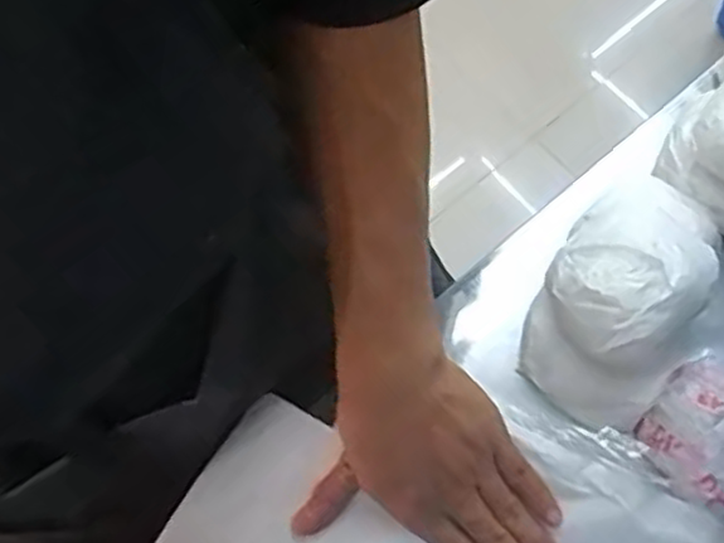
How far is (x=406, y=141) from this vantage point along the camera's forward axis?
1.210 ft

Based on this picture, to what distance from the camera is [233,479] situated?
0.484m

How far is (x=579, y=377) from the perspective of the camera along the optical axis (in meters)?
0.443

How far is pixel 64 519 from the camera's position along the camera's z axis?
46.7 cm

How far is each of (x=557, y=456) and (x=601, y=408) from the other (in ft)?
0.123

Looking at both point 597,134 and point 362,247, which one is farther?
point 597,134

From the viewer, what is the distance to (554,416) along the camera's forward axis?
46.8cm

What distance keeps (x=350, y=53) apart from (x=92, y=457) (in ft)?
0.795

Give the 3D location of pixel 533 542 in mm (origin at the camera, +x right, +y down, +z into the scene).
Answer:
(96, 152, 440)

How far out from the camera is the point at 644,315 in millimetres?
406

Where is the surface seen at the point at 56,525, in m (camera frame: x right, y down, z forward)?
(-0.159, 0.135, 0.470)

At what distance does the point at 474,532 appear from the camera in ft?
1.447

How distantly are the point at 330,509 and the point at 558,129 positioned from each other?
4.561ft

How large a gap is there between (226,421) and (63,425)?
95 millimetres

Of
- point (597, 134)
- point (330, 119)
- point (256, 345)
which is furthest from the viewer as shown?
point (597, 134)

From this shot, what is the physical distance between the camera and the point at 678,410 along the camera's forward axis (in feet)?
1.395

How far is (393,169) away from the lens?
36.8cm

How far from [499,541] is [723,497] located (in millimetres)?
126

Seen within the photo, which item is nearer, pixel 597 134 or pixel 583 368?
pixel 583 368

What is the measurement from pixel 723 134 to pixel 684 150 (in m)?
0.043

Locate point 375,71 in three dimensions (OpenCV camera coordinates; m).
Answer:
(0.007, -0.090, 0.354)

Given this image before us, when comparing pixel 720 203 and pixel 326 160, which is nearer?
pixel 326 160

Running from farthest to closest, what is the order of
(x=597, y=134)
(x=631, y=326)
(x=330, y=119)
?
(x=597, y=134) → (x=631, y=326) → (x=330, y=119)
